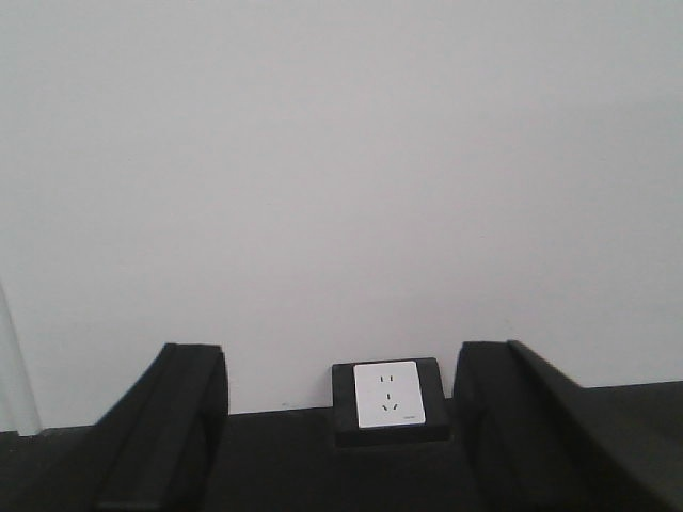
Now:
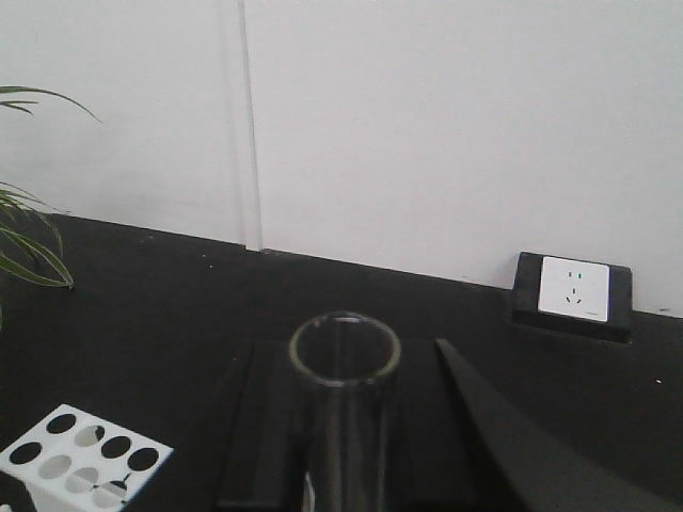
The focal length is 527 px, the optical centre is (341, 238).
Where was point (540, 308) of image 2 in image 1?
[360, 425]
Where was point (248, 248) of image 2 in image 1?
[21, 433]
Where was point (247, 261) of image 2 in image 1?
[21, 454]
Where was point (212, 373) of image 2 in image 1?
out of view
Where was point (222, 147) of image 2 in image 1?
out of view
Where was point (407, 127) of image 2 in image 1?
[183, 260]
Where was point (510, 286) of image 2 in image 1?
[330, 403]
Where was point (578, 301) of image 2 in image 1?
[395, 406]
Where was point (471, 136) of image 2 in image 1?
[253, 258]
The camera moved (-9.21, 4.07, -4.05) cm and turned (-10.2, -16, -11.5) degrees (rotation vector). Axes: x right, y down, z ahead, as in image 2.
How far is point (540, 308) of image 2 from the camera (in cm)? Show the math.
Same point in image 1: (360, 425)
Lens distortion: small
Corrected for the turn = (360, 425) rotated by (10.2, 16, 11.5) degrees = (479, 345)
Disparity in x = 479 − 540 = -61 px
Pixels from centre = 479 − 341 = 138 px
Depth = (focal length × move right − pixels from centre × move ahead) ÷ disparity = (527 × (-9.21) − 138 × (-4.05)) ÷ (-61) = (-4853.67 − (-558.9)) ÷ (-61) = -4294.77 ÷ (-61) = 70.4 cm
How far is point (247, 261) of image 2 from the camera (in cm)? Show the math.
Same point in image 1: (21, 454)
Lens distortion: small
Corrected for the turn = (21, 454) rotated by (10.2, 16, 11.5) degrees = (184, 290)
Disparity in x = 184 − 247 = -63 px
Pixels from centre = 184 − 341 = -157 px
Depth = (focal length × move right − pixels from centre × move ahead) ÷ disparity = (527 × (-9.21) − (-157) × (-4.05)) ÷ (-63) = (-4853.67 − 635.85) ÷ (-63) = -5489.52 ÷ (-63) = 87.1 cm
